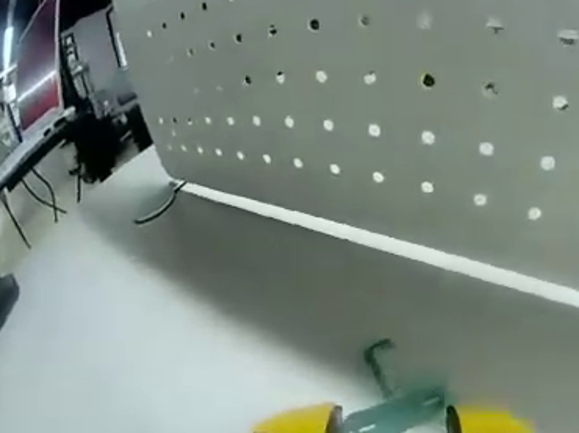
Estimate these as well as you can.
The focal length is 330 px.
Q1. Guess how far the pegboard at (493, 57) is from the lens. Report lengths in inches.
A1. ~3.6 in

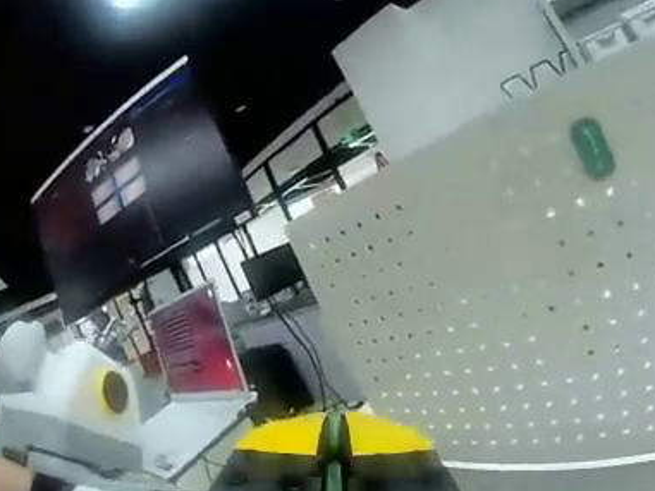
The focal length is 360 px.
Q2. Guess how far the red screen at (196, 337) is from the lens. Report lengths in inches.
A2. ~29.2 in

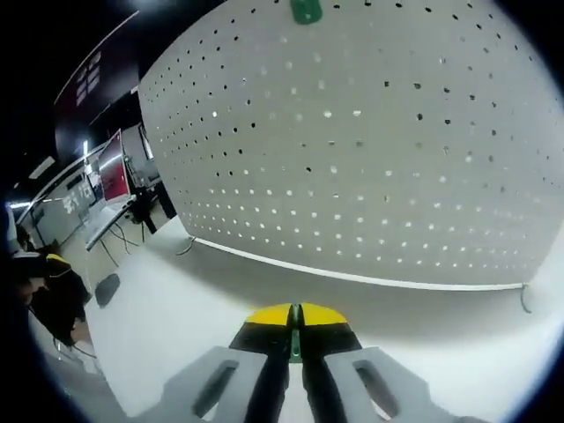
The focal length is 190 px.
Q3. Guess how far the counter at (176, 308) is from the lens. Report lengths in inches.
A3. ~9.1 in

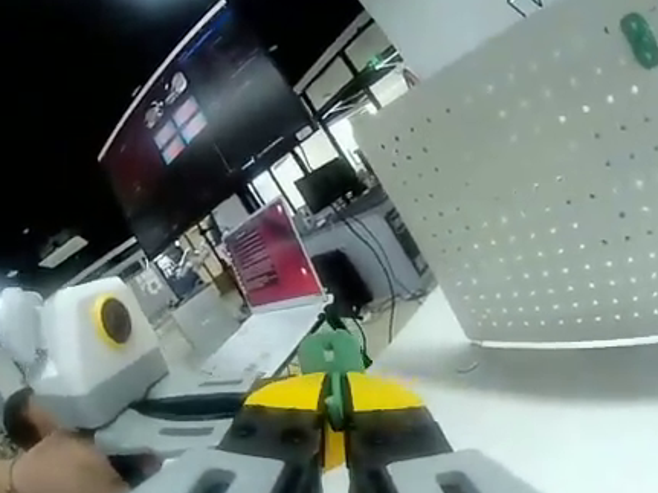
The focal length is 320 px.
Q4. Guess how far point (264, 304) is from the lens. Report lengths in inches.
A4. ~34.3 in

